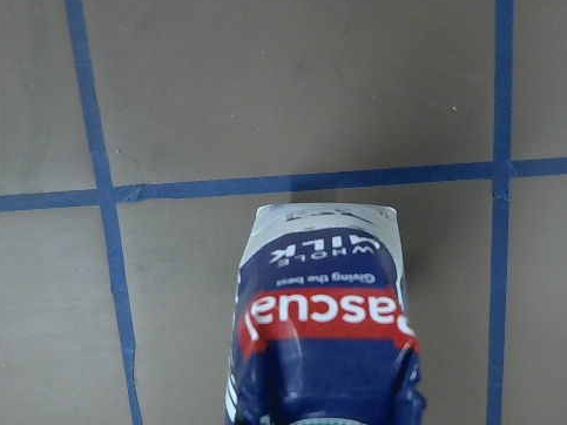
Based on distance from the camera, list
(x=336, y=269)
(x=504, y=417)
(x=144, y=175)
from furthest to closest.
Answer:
(x=504, y=417) > (x=144, y=175) > (x=336, y=269)

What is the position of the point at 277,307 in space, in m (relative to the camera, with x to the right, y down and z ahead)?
(-0.002, 0.026, 0.150)

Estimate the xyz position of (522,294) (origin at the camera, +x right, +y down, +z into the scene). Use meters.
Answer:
(0.147, 0.050, 0.334)

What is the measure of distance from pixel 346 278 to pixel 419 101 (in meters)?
0.18

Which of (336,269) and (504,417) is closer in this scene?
(336,269)

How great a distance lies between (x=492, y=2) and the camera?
30.0 centimetres

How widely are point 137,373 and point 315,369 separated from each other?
253 mm

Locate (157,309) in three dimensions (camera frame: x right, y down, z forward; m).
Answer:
(-0.080, 0.062, 0.346)

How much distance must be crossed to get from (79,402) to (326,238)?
0.871ft

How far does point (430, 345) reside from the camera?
34.3 cm

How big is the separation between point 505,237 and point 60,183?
0.27 m

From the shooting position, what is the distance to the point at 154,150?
0.32 metres

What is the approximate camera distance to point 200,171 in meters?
0.33

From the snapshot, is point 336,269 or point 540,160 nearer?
point 336,269

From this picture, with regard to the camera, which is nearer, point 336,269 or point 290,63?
point 336,269

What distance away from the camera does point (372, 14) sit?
0.30 meters

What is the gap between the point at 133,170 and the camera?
12.87 inches

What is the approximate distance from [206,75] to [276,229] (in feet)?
0.47

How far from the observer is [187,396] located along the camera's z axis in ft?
1.18

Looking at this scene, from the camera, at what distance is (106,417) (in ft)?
1.20

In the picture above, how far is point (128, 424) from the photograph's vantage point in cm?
36.5

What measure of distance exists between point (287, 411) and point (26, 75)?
269mm

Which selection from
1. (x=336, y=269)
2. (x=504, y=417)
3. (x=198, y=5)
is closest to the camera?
(x=336, y=269)
